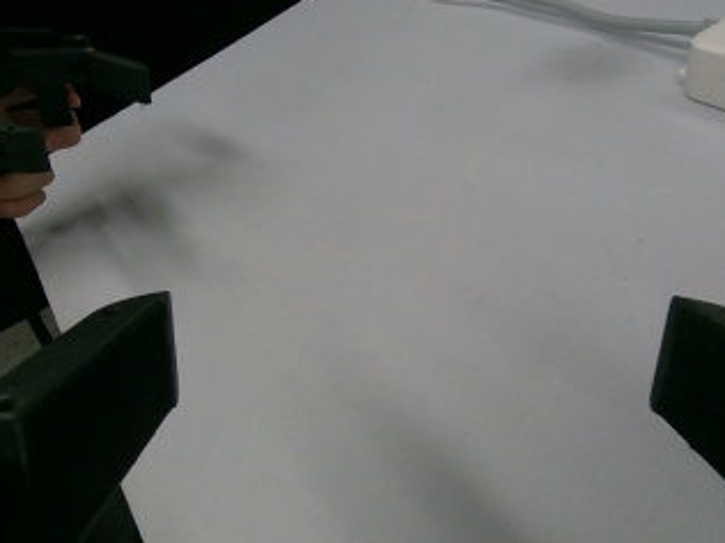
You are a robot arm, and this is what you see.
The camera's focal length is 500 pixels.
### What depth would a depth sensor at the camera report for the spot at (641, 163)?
23.5 centimetres

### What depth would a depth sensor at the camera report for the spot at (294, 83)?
43.4 centimetres

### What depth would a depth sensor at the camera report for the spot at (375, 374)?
20.7 centimetres

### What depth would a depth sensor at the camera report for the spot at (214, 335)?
25.4 centimetres

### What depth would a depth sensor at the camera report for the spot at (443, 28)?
40.9 centimetres

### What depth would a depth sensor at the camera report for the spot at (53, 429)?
6.1 centimetres

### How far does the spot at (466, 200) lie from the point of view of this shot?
25.8 centimetres

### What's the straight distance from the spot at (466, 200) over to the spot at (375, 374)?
10.7 centimetres

